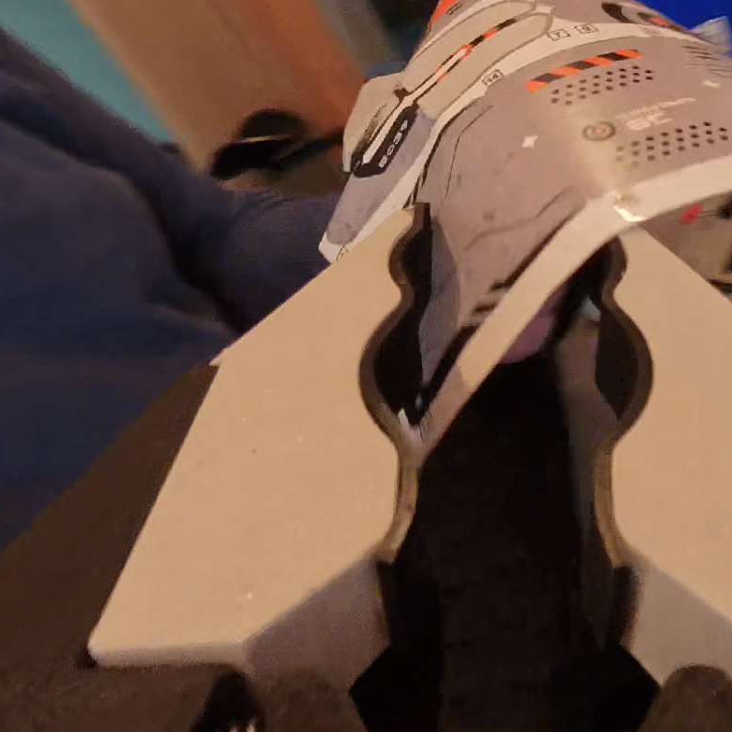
Prompt: I need to know: is the spot at (474,133) nearer the camera than the spot at (36,388) is?
Response: yes

Prompt: I'd like to know the distance between the spot at (50,679) and the spot at (59,514). (in cm) No need to be exact. Reply in plain English.
Response: The distance separating the spot at (50,679) and the spot at (59,514) is roughly 2 cm.

Prompt: Depth of the spot at (91,60) from the viewer? (in cm) No need to be exact. Reply in plain English.
Response: The distance from the camera to the spot at (91,60) is 354 cm.

Prompt: Depth to the spot at (59,514), please. (in cm) No need to be exact. Reply in plain English.
Response: The z-distance from the camera to the spot at (59,514) is 8 cm.

Prompt: How far away from the viewer does the spot at (572,707) sit? (in cm) No need to be exact. Reply in plain English.
Response: The spot at (572,707) sits 24 cm from the camera.

Prompt: How far off is the spot at (50,679) from whoever took this picture? (in cm) No need to be exact. Reply in plain English.
Response: The spot at (50,679) sits 7 cm from the camera.

